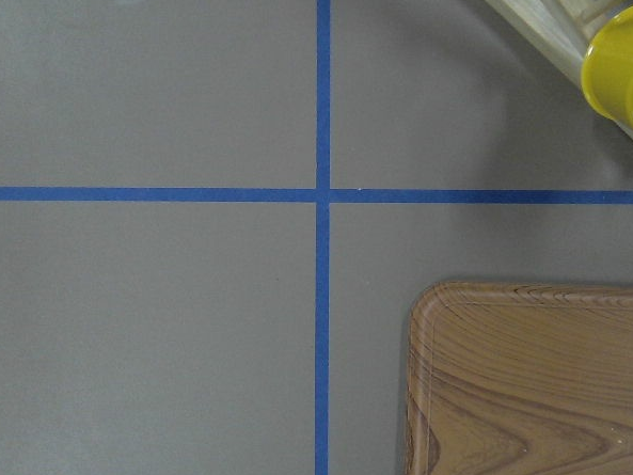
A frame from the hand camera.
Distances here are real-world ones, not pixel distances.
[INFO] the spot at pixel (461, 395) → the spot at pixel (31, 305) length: 319mm
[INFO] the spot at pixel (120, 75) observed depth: 360mm
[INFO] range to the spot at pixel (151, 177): 361mm
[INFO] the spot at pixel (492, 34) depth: 363mm
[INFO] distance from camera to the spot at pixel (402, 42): 362mm
